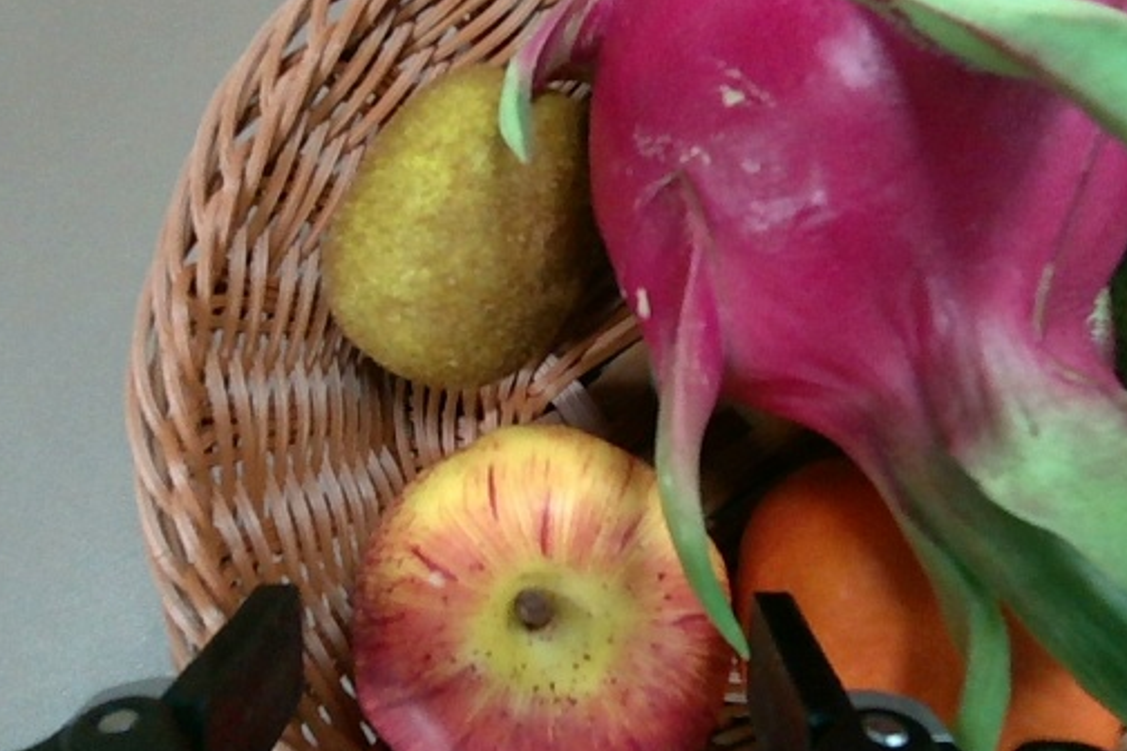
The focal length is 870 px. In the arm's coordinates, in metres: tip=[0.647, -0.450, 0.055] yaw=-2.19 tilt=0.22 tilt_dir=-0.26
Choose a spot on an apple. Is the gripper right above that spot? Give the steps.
Apple: at (540, 626)
Going straight down, the gripper lands at: (525, 650)
Gap right in the image ≈ 0.006 m
Gap up in the image ≈ 0.008 m
Image right, in the arm's axes = (cos(yaw), sin(yaw)) = (cos(-2.19), sin(-2.19)) = (-0.580, -0.814)
Image up, in the arm's axes = (-sin(yaw), cos(yaw)) = (0.814, -0.580)
Move = gap right × image right + gap up × image up = 0.006 × (-0.580, -0.814) + 0.008 × (0.814, -0.580) = (0.003, -0.010) m
Goal = tip + move = (0.647, -0.450) + (0.003, -0.010) = (0.650, -0.460) m
Distance to move = √(0.003² + (-0.010)²) = 0.010 m
Lined up (within 0.02 m)? 0.010 < 0.02, so yes
